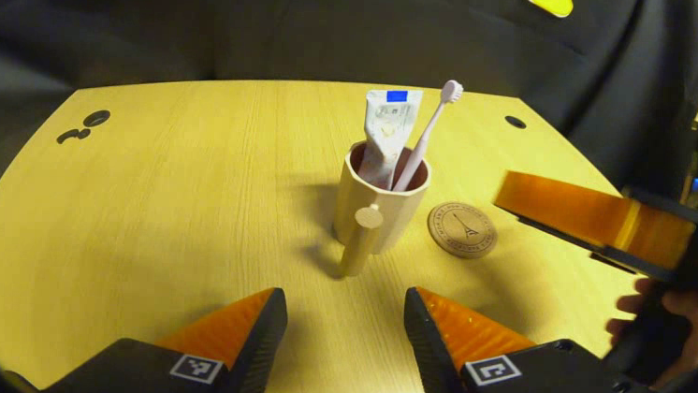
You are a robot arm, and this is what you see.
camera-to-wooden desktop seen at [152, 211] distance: 28.8 cm
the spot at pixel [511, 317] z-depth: 26.6 cm
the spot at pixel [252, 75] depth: 50.3 cm
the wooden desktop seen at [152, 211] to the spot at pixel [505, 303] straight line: 40.8 cm
